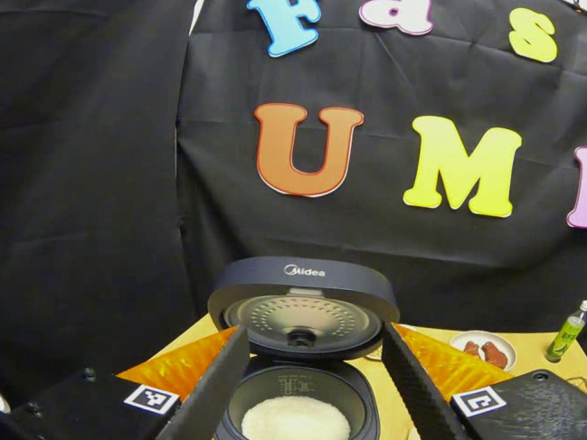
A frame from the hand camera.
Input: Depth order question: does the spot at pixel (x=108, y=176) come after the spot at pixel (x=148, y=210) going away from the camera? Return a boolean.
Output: false
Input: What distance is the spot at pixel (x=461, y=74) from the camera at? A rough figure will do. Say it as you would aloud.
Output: sixty-one centimetres
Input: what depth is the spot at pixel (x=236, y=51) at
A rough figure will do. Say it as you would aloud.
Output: seventy-six centimetres
